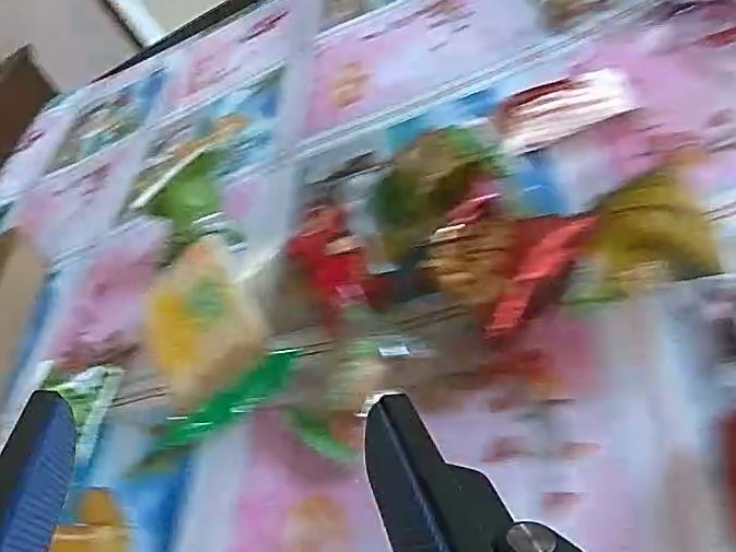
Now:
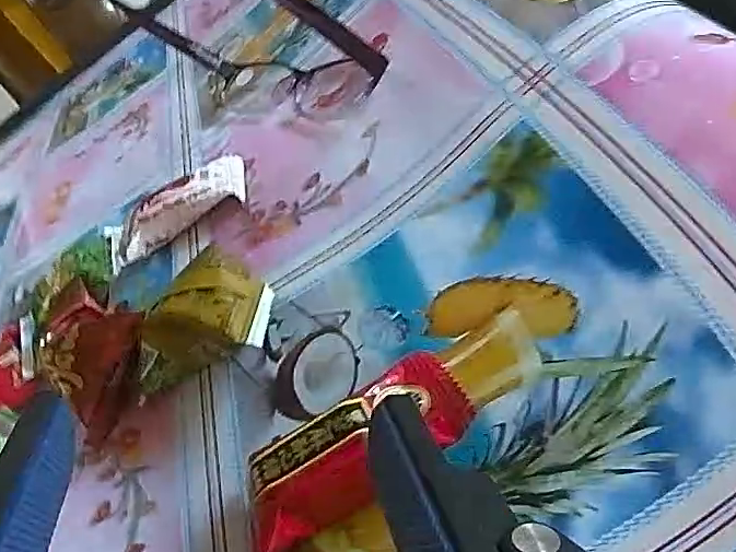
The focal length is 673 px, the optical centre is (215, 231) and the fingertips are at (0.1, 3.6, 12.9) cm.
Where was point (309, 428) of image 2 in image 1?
out of view
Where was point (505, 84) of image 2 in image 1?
out of view
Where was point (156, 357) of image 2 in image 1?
[597, 275]
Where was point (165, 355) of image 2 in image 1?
[606, 274]
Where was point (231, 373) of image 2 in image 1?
[666, 308]
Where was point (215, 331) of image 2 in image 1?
[694, 257]
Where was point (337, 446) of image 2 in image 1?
out of view
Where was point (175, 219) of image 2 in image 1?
[559, 124]
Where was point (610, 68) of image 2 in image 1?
out of view
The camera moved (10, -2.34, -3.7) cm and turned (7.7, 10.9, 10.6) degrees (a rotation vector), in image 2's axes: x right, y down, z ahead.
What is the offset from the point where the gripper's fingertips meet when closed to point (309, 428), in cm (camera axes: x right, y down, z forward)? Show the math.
Same point in image 1: out of view, so can't triangulate
Estimated depth ~ 16.2 cm
Right of the camera ~ 2.4 cm
Down from the camera ~ 4.9 cm
Offset = (right, down, depth) - fingertips = (2.4, 4.9, 16.2) - (0.1, 3.6, 12.9) = (2.3, 1.3, 3.3) cm
If I closed now, would that point be between the fingertips? no
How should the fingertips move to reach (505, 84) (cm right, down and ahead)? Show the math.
Same point in image 1: out of view, so can't triangulate
Estimated depth ~ 21.2 cm
Right of the camera ~ 10.0 cm
Down from the camera ~ -5.0 cm
Offset = (right, down, depth) - fingertips = (10.0, -5.0, 21.2) - (0.1, 3.6, 12.9) = (9.9, -8.6, 8.3) cm
If I closed now, would that point be between the fingertips? no
